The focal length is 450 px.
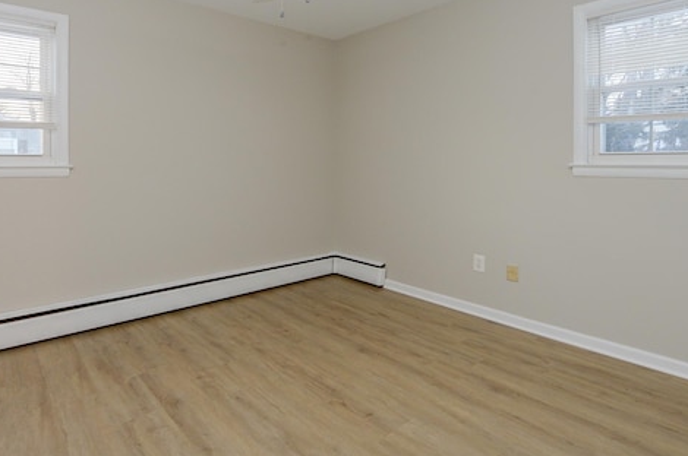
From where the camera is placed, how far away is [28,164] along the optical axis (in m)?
2.87

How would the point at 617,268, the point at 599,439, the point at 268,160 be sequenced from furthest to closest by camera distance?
the point at 268,160 → the point at 617,268 → the point at 599,439

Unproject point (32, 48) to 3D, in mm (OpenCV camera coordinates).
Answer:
(-2020, -1158, 2922)

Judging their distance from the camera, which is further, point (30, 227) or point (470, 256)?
point (470, 256)

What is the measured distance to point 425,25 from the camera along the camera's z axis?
3751mm

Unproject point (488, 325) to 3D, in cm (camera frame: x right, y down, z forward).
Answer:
(105, 72, 328)

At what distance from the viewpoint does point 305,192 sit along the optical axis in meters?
4.48

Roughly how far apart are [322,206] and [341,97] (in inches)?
44.1

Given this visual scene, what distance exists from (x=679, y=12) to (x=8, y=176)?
4009 mm

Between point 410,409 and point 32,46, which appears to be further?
point 32,46

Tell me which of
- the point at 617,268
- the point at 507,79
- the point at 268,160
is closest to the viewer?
the point at 617,268

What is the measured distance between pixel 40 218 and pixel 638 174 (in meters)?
3.71

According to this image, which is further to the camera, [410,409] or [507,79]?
[507,79]

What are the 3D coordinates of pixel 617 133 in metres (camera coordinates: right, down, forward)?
(1.65, -0.57, 2.81)

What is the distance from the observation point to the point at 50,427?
6.34 ft

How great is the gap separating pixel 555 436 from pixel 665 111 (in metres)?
1.88

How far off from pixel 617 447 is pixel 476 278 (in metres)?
1.72

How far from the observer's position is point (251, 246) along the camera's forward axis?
407 centimetres

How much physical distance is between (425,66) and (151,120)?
2211 mm

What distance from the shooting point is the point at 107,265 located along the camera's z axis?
10.6 ft

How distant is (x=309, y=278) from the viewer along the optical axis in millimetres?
4530

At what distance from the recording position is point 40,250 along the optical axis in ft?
9.57

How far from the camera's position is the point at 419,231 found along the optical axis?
392 cm
